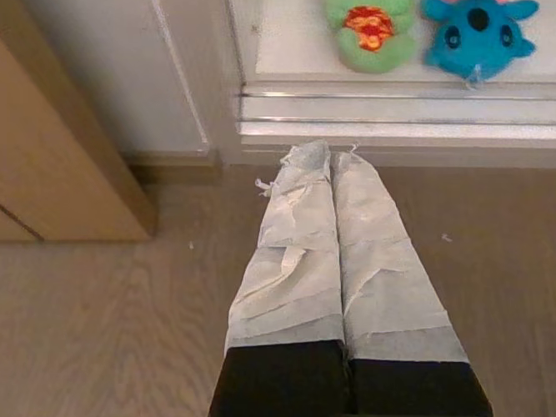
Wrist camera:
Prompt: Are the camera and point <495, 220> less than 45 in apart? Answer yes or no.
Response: Yes.

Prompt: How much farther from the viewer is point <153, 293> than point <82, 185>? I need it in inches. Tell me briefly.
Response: 6.7 in, approximately.

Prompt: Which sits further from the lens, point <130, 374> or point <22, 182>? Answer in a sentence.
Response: It would be point <130, 374>.

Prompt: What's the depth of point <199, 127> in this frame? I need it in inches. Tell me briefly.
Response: Depth: 28.3 in.

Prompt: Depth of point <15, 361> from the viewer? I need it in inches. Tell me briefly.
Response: Close to 28.8 in.

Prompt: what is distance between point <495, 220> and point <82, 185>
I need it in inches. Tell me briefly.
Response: Around 22.0 in, point to point.

